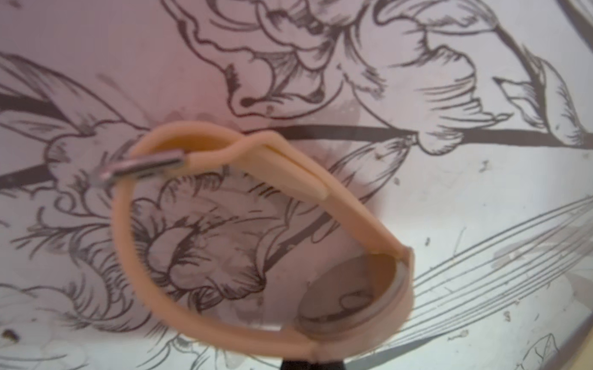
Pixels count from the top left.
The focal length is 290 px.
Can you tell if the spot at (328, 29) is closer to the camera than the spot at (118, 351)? Yes.
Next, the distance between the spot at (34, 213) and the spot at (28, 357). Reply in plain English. About 1.7 inches, straight-line.
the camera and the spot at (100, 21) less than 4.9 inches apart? Yes.
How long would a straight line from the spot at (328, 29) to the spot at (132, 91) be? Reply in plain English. Roughly 2.0 inches.
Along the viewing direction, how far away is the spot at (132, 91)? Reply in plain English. About 2.8 inches from the camera.
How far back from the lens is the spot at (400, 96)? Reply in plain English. 3.2 inches or so.
